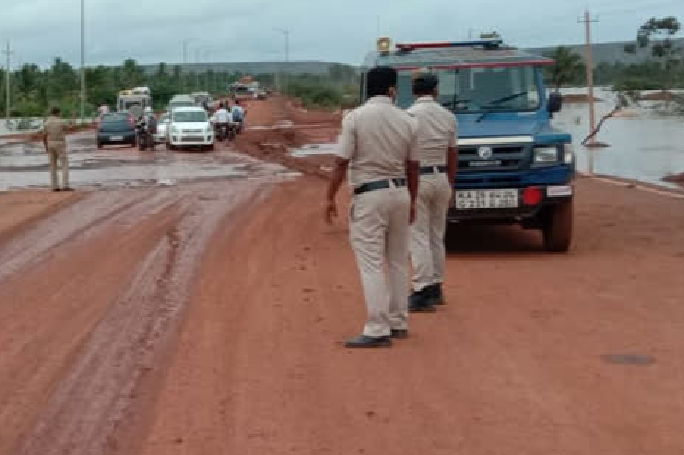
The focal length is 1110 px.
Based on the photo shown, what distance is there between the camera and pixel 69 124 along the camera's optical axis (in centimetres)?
7222

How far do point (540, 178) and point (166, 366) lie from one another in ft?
19.7

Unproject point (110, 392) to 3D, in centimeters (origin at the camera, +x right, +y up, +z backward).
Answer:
(-137, -98, -651)

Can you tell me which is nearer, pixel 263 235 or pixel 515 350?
pixel 515 350

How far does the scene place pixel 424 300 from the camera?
358 inches

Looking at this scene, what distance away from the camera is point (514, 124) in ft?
40.5

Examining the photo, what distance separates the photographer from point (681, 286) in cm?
1011

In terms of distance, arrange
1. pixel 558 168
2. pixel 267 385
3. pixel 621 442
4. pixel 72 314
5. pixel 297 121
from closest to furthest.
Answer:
pixel 621 442, pixel 267 385, pixel 72 314, pixel 558 168, pixel 297 121

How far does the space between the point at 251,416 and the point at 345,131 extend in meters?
2.34

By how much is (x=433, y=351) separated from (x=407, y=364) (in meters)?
0.44

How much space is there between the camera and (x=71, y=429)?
581 cm

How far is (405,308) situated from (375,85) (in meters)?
1.59

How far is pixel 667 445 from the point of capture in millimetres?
5504

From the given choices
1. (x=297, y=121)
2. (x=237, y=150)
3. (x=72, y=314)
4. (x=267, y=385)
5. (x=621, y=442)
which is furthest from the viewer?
(x=297, y=121)

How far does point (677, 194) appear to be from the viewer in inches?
845

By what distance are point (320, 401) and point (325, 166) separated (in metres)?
23.3

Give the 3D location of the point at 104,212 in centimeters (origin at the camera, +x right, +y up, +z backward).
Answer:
(-375, 24, -1735)

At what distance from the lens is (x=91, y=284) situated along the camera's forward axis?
34.2 ft

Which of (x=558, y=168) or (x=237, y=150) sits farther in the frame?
(x=237, y=150)

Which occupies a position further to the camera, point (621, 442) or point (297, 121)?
point (297, 121)

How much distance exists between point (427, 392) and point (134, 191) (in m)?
15.7

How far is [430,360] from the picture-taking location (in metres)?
7.28

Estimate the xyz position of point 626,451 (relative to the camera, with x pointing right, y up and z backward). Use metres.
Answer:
(1.36, -1.08, -5.39)
